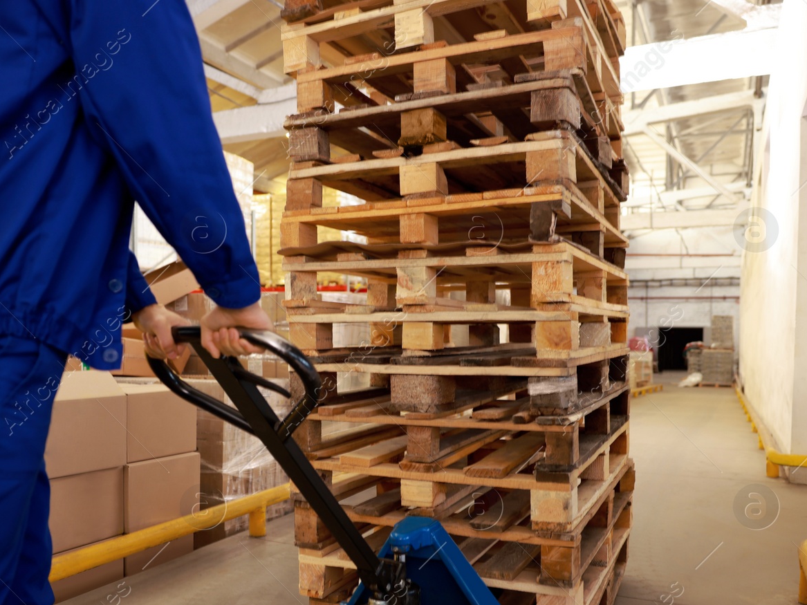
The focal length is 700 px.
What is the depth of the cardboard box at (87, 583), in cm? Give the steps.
Opposite edges: (53, 592), (124, 568)
True size ≈ 37.5 cm
Size in the image = √((124 - 53)² + (592 - 568)²) = 75 px
Distance = focal length · true size / size in the image = 700 · 37.5 / 75 = 350.0 cm
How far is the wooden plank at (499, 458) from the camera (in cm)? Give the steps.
Opposite edges: (473, 477), (542, 433)
True size ≈ 31.3 cm
Size in the image = √((542 - 473)² + (477 - 433)²) = 82 px
Distance = focal length · true size / size in the image = 700 · 31.3 / 82 = 267.2 cm
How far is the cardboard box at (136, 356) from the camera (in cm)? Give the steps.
Opposite edges: (113, 373), (153, 373)
True size ≈ 28.7 cm
Size in the image = 153 - 113 = 40 px
Distance = focal length · true size / size in the image = 700 · 28.7 / 40 = 502.2 cm
